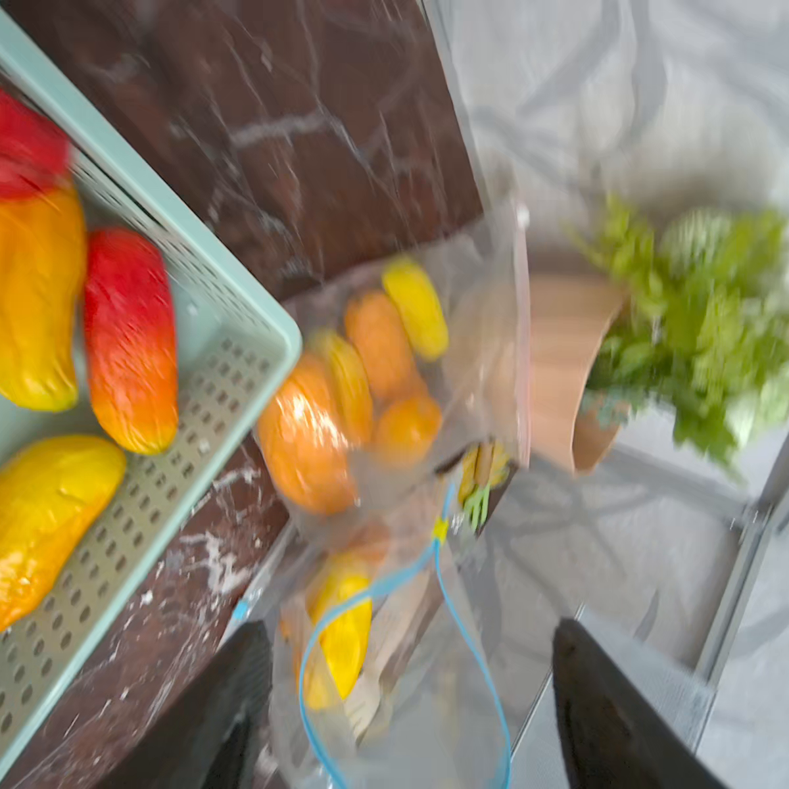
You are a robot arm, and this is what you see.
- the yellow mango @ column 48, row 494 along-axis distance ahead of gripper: 12.2 centimetres
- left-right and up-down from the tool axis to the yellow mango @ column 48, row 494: left by 18.8 centimetres; down by 6.1 centimetres
